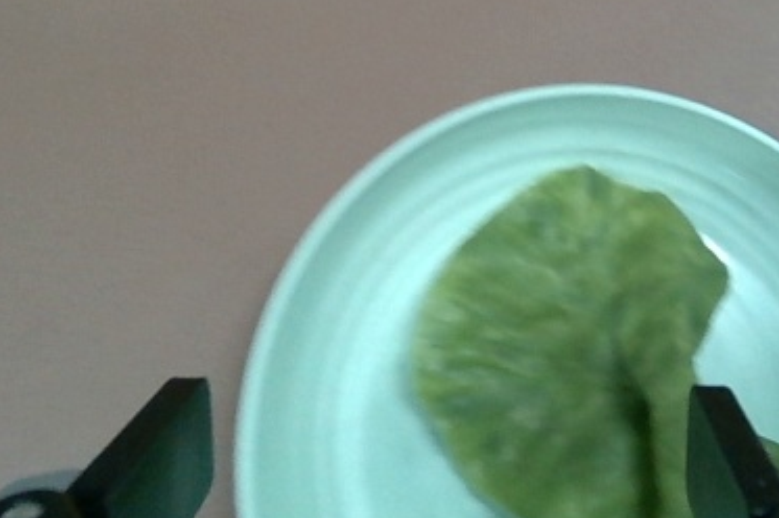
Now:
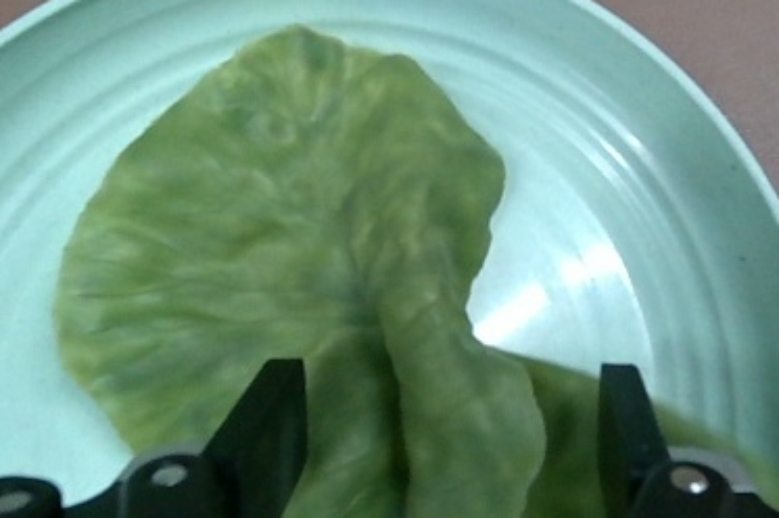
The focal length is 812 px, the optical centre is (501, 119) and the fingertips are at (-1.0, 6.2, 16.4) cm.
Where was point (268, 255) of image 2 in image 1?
[550, 331]
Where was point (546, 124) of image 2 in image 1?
[748, 239]
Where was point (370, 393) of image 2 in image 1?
[629, 444]
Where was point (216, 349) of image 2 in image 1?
[512, 395]
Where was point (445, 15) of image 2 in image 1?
[675, 150]
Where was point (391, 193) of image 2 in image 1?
[661, 302]
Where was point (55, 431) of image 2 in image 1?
[410, 435]
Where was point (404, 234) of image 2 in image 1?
[673, 335]
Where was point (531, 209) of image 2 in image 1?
[738, 306]
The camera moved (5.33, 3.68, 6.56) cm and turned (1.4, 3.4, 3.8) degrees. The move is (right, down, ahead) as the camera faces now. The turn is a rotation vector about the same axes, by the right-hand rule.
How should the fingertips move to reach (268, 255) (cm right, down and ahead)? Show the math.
Match in image 1: (550, 331)
Lens distortion: small
With the camera's turn undone = (550, 331) rotated by (-1.4, -3.4, -3.8) degrees = (517, 350)
Parallax in x = 517 - 268 = 249 px
Pixels from centre = 517 - 501 = 16 px
Depth = (focal length * move right - pixels from centre * move ahead) / parallax = (812 * 5.33 - 16 * 6.56) / 249 = (4327.96 - 104.96) / 249 = 4223 / 249 = 17.0 cm
Right of the camera = (x - centre x) * depth / focal length = (268 - 501) * 17.0 / 812 = -4.9 cm
Down from the camera = (y - centre y) * depth / focal length = (255 - 119) * 17.0 / 812 = 2.8 cm
From the fingertips = (right, down, depth) - fingertips = (-4.9, 2.8, 17.0) - (-1.0, 6.2, 16.4) = (-3.9, -3.4, 0.6) cm
Between the fingers? no
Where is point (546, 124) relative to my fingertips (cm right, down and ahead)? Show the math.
Match in image 1: (748, 239)
Lens distortion: small
With the camera's turn undone = (748, 239) rotated by (-1.4, -3.4, -3.8) degrees = (705, 242)
Parallax in x = 705 - 546 = 159 px
Pixels from centre = 705 - 501 = 204 px
Depth = (focal length * move right - pixels from centre * move ahead) / parallax = (812 * 5.33 - 204 * 6.56) / 159 = (4327.96 - 1338.24) / 159 = 2989.72 / 159 = 18.8 cm
Right of the camera = (x - centre x) * depth / focal length = (546 - 501) * 18.8 / 812 = 1.0 cm
Down from the camera = (y - centre y) * depth / focal length = (124 - 119) * 18.8 / 812 = 0.1 cm
From the fingertips = (right, down, depth) - fingertips = (1.0, 0.1, 18.8) - (-1.0, 6.2, 16.4) = (2.0, -6.1, 2.4) cm
Between the fingers? no
